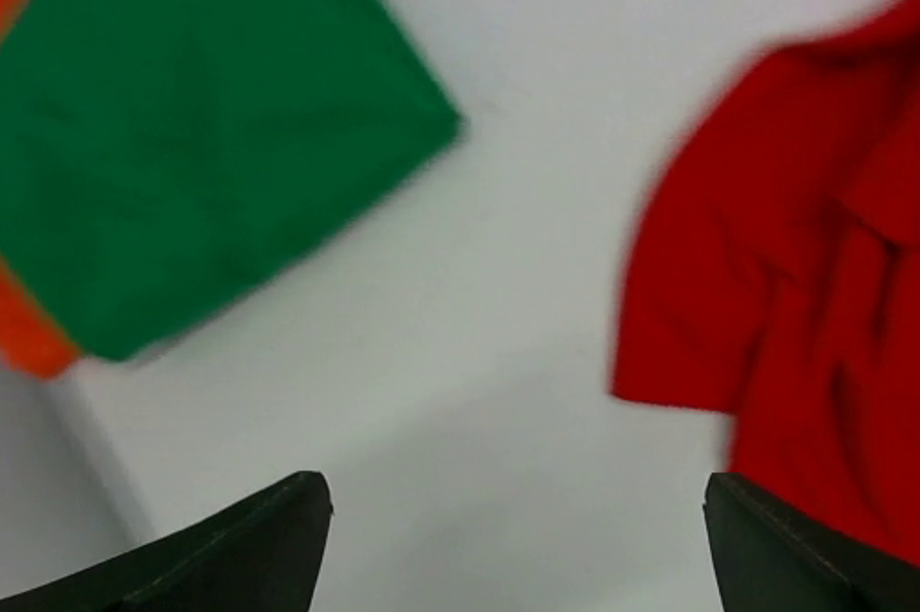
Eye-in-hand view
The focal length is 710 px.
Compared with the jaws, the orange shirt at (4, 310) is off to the left.
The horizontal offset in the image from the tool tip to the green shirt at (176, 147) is 17 cm left.
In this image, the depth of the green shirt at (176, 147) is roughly 34 cm.
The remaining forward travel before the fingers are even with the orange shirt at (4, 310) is 21 cm.
